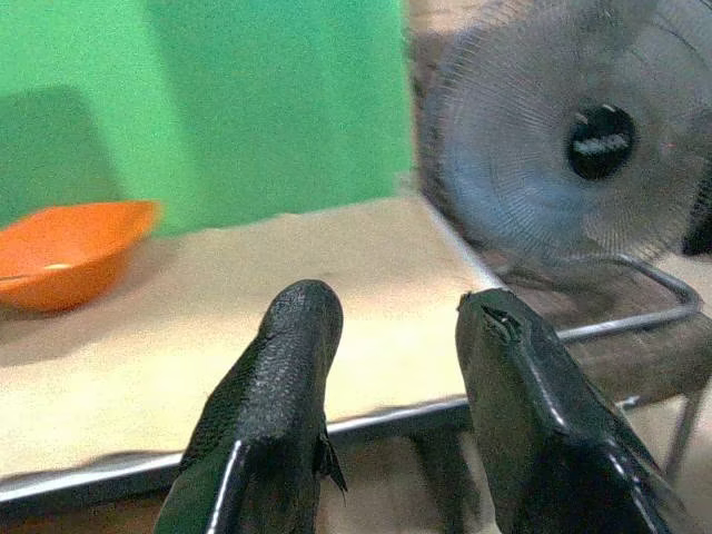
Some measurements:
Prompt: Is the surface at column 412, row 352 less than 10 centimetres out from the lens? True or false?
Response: False.

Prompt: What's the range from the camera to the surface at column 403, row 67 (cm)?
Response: Roughly 50.8 centimetres.

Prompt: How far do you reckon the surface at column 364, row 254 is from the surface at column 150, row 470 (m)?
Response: Straight line: 0.273 metres.

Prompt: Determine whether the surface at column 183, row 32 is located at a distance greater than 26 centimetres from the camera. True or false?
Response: True.

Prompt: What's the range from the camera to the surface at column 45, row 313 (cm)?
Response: Its depth is about 42.1 centimetres.

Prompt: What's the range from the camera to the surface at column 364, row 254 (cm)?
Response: Roughly 45.9 centimetres.

